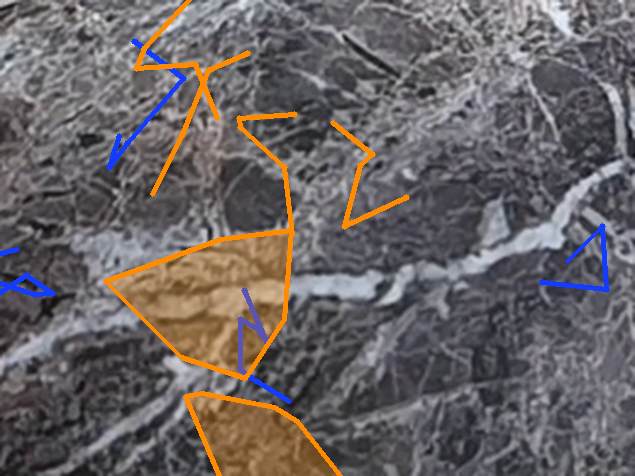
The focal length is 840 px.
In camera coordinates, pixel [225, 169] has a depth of 17.1 cm.
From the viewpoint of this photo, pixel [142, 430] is 14.8 cm away.
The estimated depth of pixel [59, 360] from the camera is 14.6 cm.
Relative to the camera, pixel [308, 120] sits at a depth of 18.3 cm.
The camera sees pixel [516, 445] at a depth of 17.8 cm.
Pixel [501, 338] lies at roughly 18.6 cm from the camera.
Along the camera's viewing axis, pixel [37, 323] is 14.6 cm out.
